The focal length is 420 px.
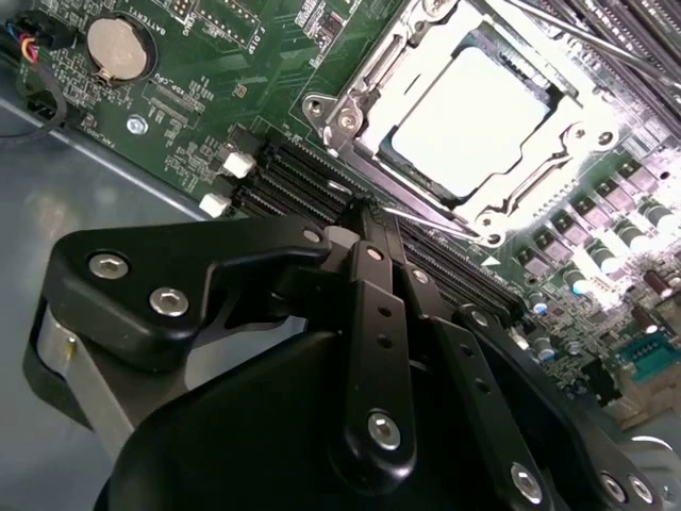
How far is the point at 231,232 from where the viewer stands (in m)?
0.098

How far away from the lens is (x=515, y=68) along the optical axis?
0.477ft

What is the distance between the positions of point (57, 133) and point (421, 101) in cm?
13.9

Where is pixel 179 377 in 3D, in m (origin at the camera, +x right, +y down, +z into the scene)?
(-0.028, 0.022, 0.073)

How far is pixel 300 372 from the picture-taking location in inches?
3.03

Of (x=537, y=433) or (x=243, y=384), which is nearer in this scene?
(x=243, y=384)

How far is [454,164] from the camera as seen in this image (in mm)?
160

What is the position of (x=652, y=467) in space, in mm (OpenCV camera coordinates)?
(136, 94, 181)

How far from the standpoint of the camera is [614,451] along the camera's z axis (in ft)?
0.286

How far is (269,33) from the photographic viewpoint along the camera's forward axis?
0.146 m

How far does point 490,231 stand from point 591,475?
0.114m

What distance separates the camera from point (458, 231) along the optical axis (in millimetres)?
184

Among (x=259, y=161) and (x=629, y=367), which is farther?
(x=629, y=367)

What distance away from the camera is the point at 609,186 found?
16.8cm

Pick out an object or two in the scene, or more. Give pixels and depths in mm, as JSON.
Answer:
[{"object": "green motherboard", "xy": [203, 60], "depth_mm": 151}, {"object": "cpu", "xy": [477, 104], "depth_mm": 148}]

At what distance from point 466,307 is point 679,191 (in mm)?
120

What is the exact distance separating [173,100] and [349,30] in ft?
0.233

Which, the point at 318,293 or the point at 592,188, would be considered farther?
the point at 592,188
